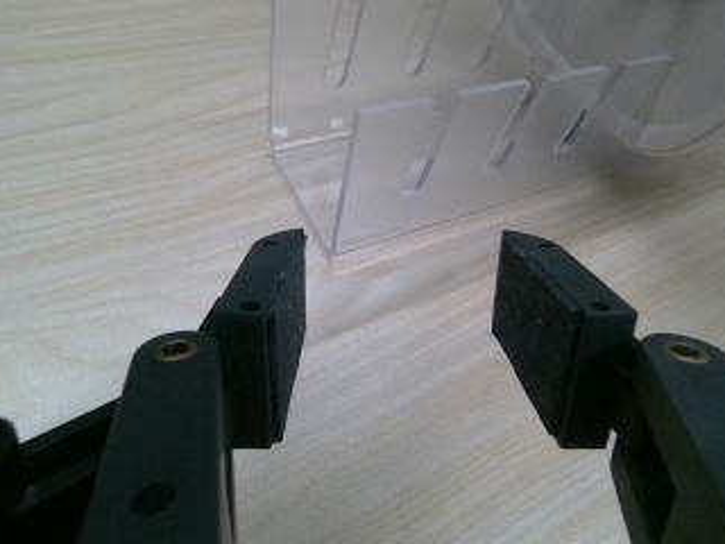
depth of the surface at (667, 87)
0.191 metres
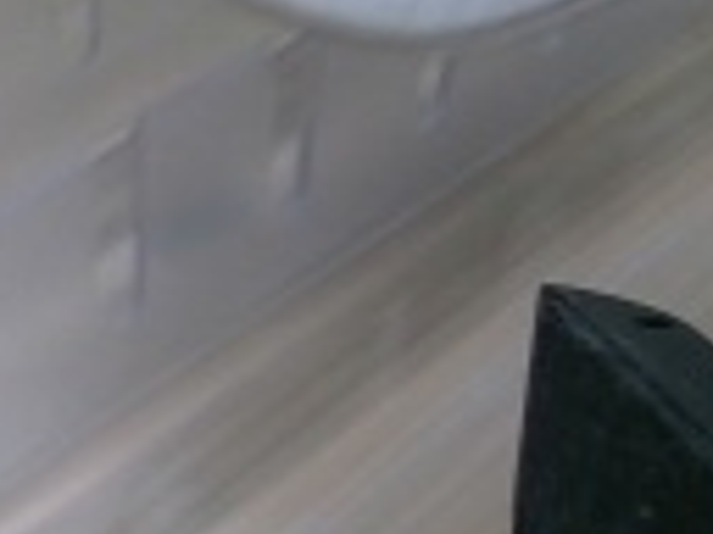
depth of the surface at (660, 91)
0.306 metres
